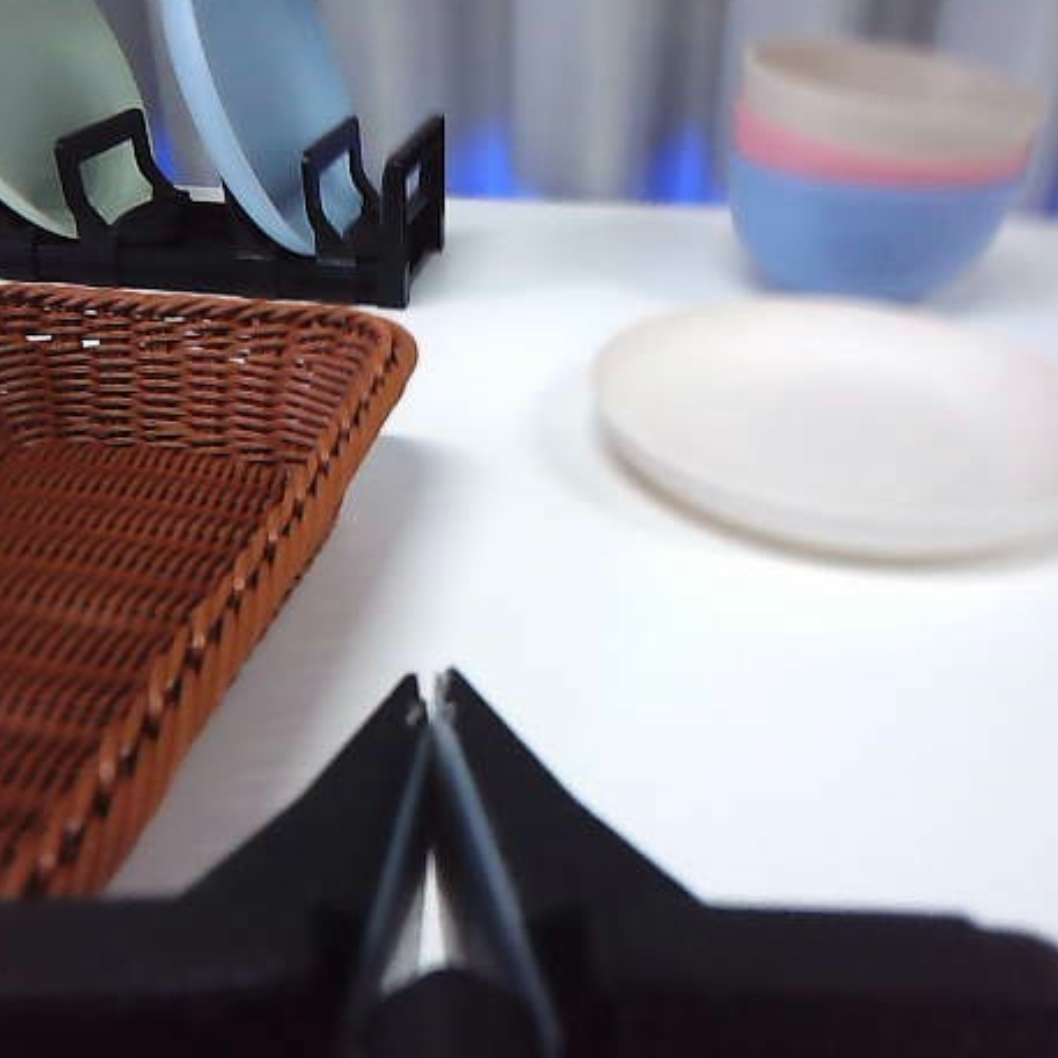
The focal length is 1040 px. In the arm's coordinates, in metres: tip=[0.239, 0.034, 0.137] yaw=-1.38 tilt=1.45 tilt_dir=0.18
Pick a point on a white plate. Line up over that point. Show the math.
White plate: pixel (860, 427)
Going straight down, the gripper lands: below the image
Error right in the image ≈ 0.186 m
Error up in the image ≈ 0.308 m
Image right, in the arm's axes = (cos(yaw), sin(yaw)) = (cos(-1.38), sin(-1.38)) = (0.190, -0.982)
Image up, in the arm's axes = (-sin(yaw), cos(yaw)) = (0.982, 0.190)
Move = error right × image right + error up × image up = 0.186 × (0.190, -0.982) + 0.308 × (0.982, 0.190) = (0.338, -0.124) m
New position = tip + move = (0.239, 0.034) + (0.338, -0.124) = (0.577, -0.090) m
Distance to move = √(0.338² + (-0.124)²) = 0.360 m
Lined up already (within 0.02 m)? 0.360 ≥ 0.02, so no
